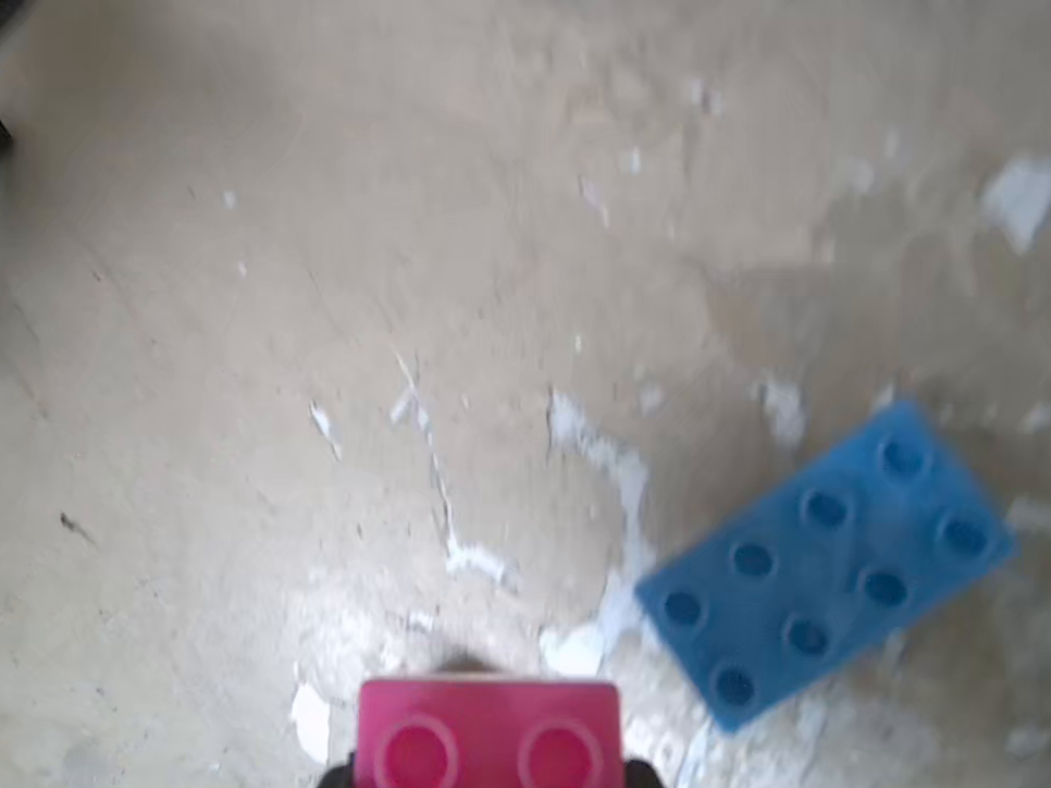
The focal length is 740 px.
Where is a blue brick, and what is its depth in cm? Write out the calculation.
Position in the image: (877, 530)
Edges: (680, 663), (966, 470)
Size in the image = √((966 - 680)² + (663 - 470)²) = 345 px
Physical size ≈ 6.3 cm
Distance = focal length × physical size / size in the image = 740 × 6.3 / 345 = 13.5 cm
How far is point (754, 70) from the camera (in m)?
0.172
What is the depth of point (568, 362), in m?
0.179
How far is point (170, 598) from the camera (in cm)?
20.8
